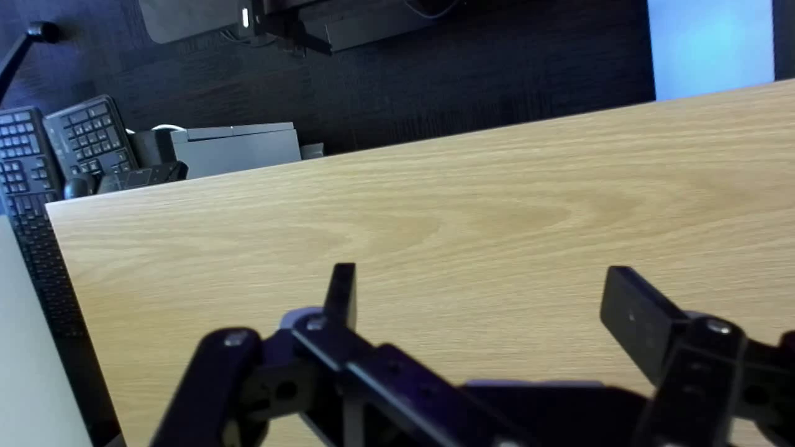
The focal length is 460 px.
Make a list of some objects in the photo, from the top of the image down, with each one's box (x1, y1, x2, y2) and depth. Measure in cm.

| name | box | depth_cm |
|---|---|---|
| black keyboard | [43, 96, 138, 178] | 77.2 |
| black keyboard | [0, 107, 88, 338] | 82.2 |
| black computer mouse | [63, 174, 97, 199] | 76.2 |

